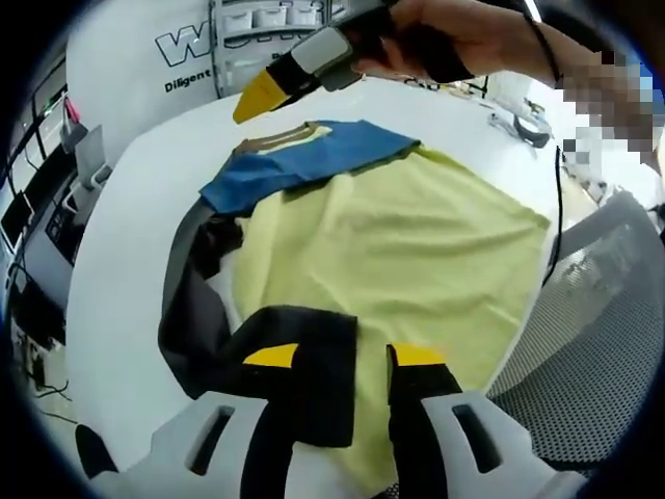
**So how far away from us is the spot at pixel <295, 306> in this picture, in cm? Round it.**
15 cm

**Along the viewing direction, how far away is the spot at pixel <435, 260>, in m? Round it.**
0.18 m

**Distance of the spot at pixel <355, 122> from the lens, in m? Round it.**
0.38 m

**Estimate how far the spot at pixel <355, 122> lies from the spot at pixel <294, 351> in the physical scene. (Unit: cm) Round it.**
42 cm

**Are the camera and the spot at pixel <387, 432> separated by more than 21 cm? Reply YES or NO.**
NO

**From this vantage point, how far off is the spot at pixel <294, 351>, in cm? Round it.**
10 cm

